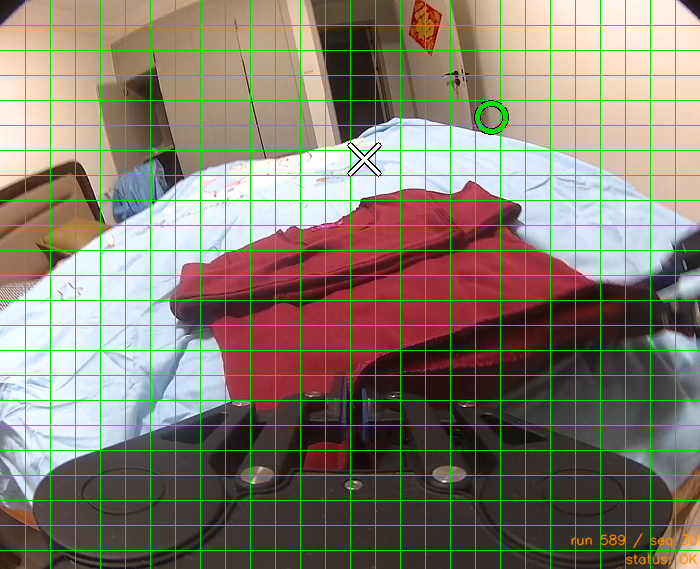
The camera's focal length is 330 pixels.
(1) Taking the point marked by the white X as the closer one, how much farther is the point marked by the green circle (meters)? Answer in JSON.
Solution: {"value_m": 1.15}
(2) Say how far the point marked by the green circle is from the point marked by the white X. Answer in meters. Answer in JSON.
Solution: {"value_m": 1.88}
